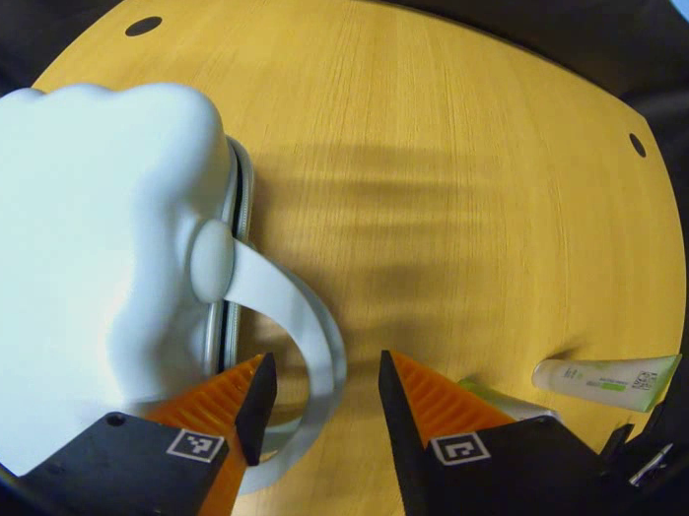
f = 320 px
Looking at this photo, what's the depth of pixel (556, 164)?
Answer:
30.8 centimetres
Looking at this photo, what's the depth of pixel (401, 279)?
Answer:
24.9 centimetres
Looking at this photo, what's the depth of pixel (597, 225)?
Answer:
31.0 centimetres
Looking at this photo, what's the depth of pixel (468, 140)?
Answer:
28.6 centimetres
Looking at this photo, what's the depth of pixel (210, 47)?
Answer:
25.2 centimetres
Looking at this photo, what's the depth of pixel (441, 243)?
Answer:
26.0 centimetres
